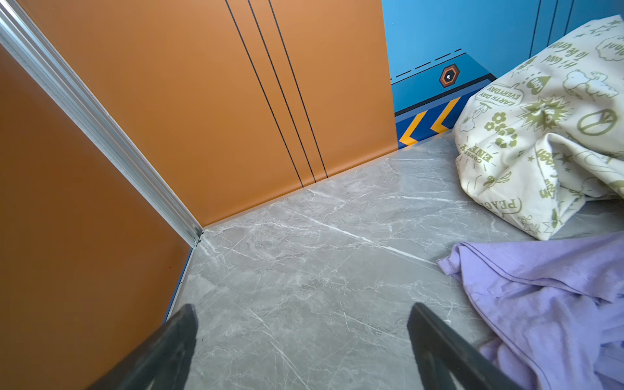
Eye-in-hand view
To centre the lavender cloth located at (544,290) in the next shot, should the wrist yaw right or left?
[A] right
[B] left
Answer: A
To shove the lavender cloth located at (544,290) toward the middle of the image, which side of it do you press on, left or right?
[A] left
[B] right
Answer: B
